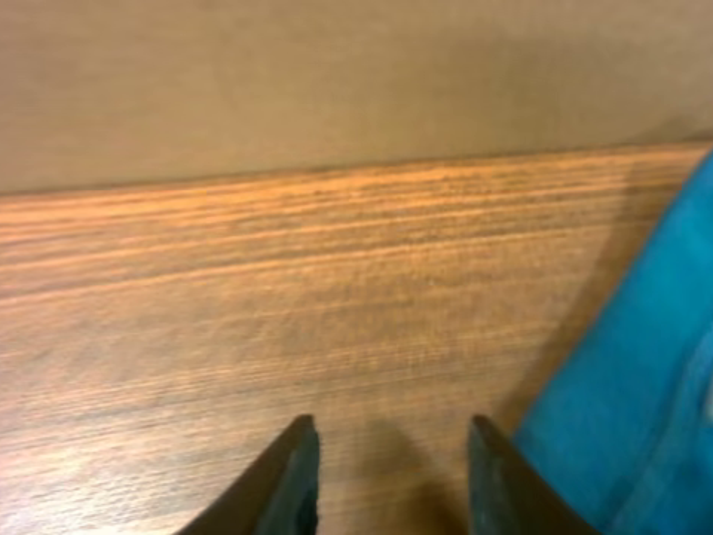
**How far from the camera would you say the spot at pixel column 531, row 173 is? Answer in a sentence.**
From the lens, the spot at pixel column 531, row 173 is about 16.4 cm away.

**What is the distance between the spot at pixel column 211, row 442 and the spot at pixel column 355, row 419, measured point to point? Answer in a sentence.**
Between the spot at pixel column 211, row 442 and the spot at pixel column 355, row 419, the distance is 3.7 cm.

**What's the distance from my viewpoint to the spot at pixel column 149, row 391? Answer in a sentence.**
The depth at the spot at pixel column 149, row 391 is 13.4 cm.

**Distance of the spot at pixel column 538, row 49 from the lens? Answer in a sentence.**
By my estimate, the spot at pixel column 538, row 49 is 12.9 cm from the camera.

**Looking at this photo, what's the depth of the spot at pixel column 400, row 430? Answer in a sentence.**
From the lens, the spot at pixel column 400, row 430 is about 12.6 cm away.

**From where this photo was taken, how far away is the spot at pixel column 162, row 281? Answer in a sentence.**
The spot at pixel column 162, row 281 is at a depth of 14.9 cm.

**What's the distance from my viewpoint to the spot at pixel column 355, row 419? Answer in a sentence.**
The picture puts the spot at pixel column 355, row 419 at a depth of 12.8 cm.

